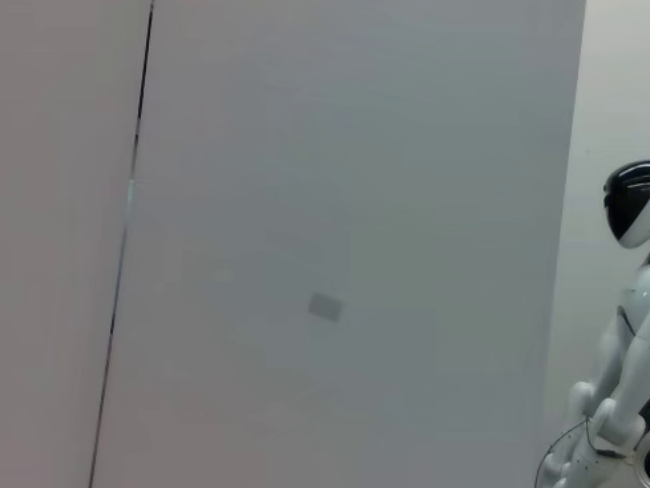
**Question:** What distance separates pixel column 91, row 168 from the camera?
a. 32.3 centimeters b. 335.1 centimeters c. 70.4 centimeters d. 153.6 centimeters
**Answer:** c. 70.4 centimeters

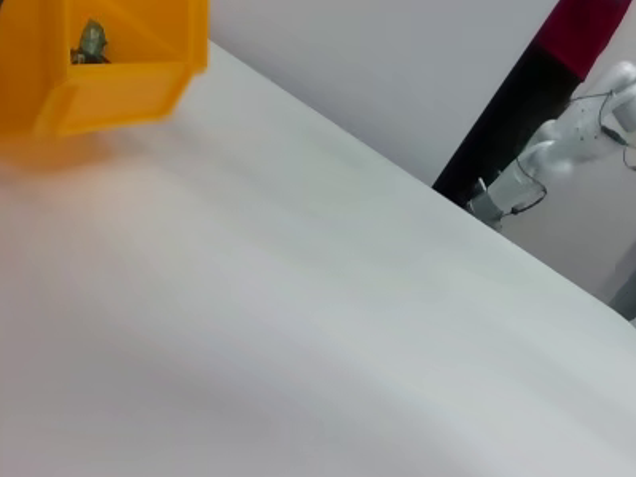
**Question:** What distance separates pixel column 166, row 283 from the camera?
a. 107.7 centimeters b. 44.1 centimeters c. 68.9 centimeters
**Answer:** b. 44.1 centimeters

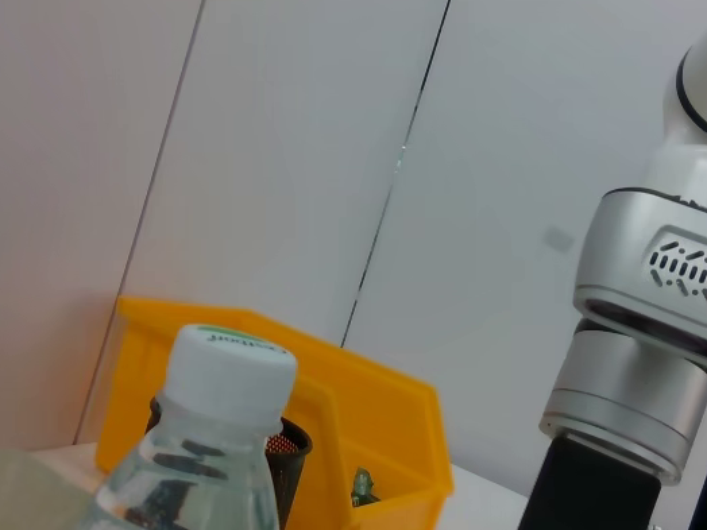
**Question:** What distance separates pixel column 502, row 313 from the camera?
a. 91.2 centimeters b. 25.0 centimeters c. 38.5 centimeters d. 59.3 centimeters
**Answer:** a. 91.2 centimeters

